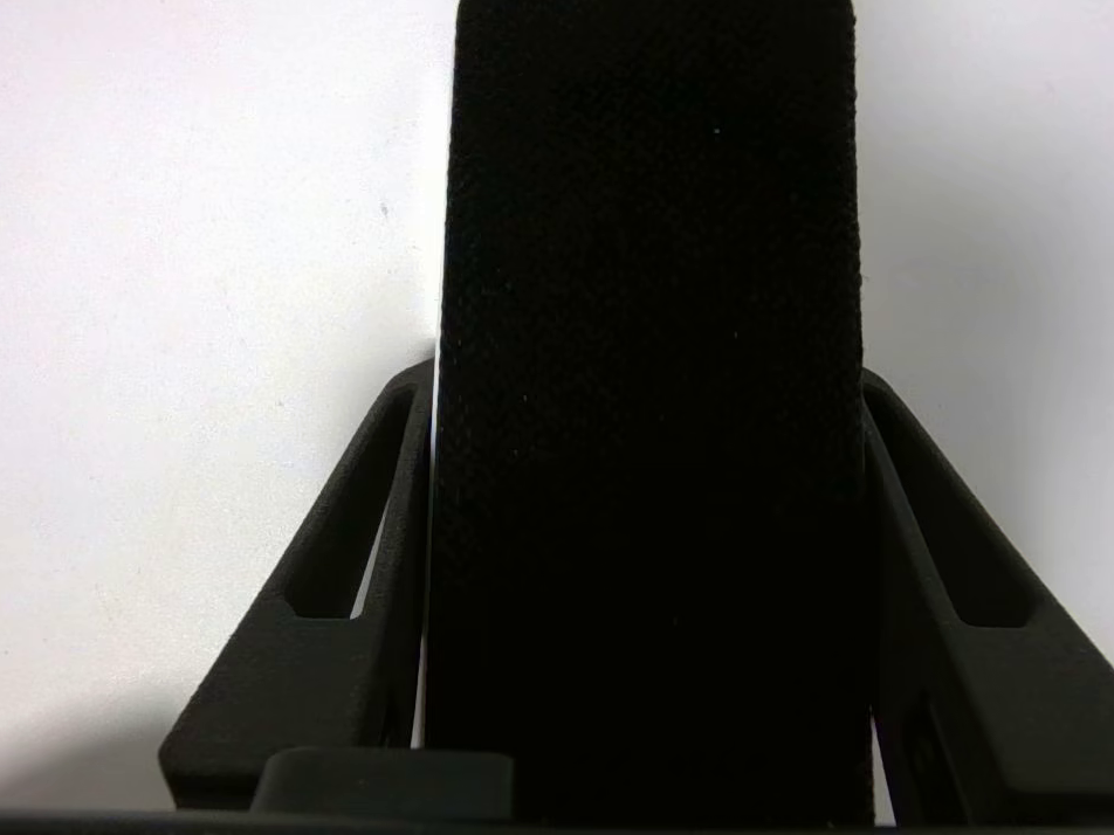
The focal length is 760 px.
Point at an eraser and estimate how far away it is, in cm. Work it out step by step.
Pixel: (650, 345)
Endpoints: (438, 406), (859, 409)
Apparent size = √((859 - 438)² + (409 - 406)²) = 421 px
Actual size ≈ 5.4 cm
Distance = focal length · actual size / apparent size = 760 · 5.4 / 421 = 9.7 cm
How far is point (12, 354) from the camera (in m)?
0.133
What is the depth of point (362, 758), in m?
0.062
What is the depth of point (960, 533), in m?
0.093
